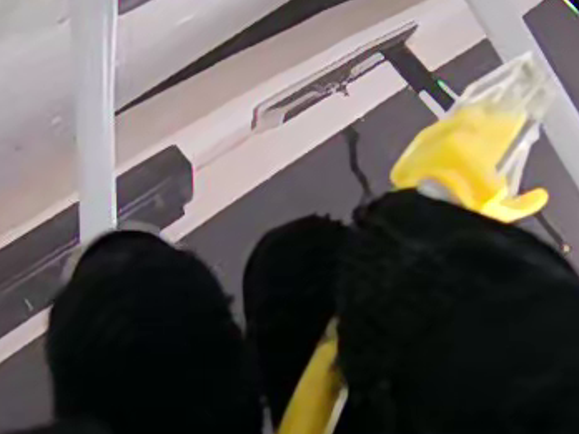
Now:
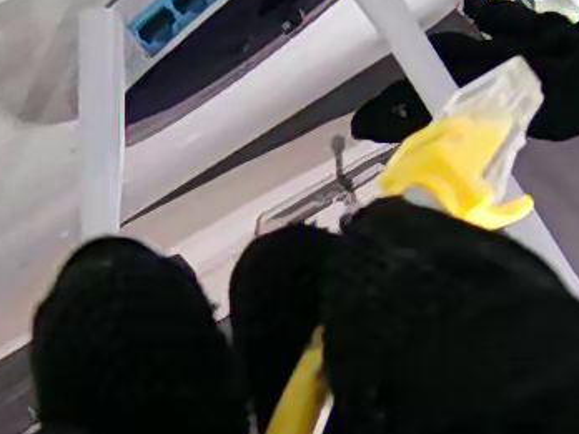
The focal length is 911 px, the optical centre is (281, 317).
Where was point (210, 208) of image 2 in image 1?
[208, 96]
